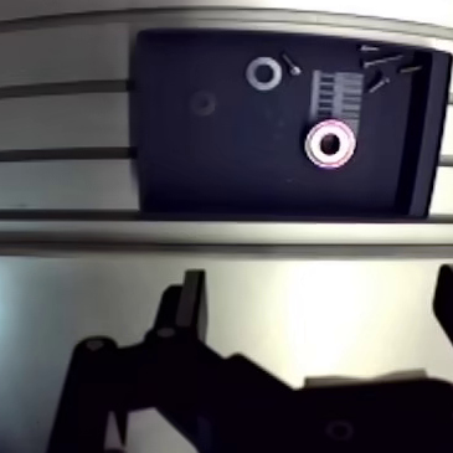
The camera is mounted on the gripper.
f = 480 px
Question: Is the dark tray at (224, 165)'s width under 200 mm?
Answer: Yes.

Question: Hey, how wide's the washer at (261, 61)? Report lengths in mm. Number only.
Answer: 23

Question: How far is the dark tray at (224, 165) located from the washer at (261, 61)? Report lengths in mm. Number only.
Answer: 79

